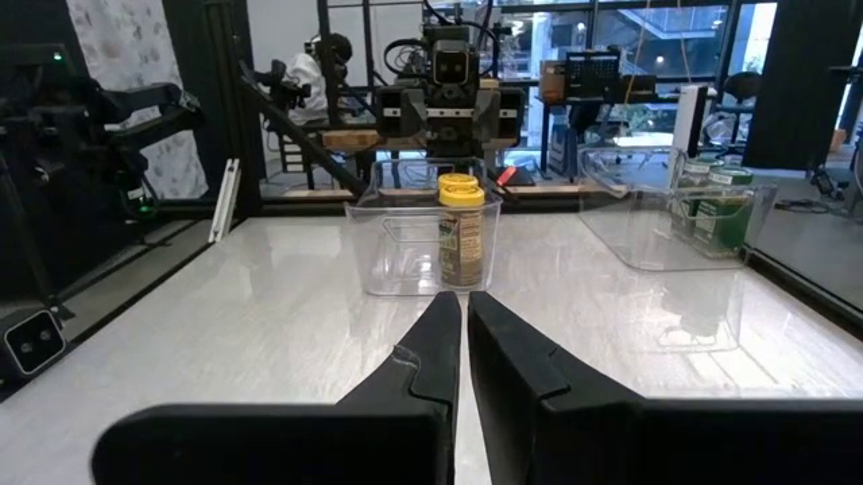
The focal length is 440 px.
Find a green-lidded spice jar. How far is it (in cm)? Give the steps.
Location: (723, 214)
Edge pixels: (713, 258), (734, 169)
Apparent size = √((734 − 713)² + (258 − 169)²) = 91 px
Physical size ≈ 11.0 cm
Distance from the camera = focal length × physical size ÷ apparent size = 440 × 11.0 ÷ 91 = 53.2 cm
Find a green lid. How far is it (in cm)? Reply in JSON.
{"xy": [723, 175], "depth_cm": 52.8}
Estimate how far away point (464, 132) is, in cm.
51.7
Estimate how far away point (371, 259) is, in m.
0.50
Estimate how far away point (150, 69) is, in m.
2.04
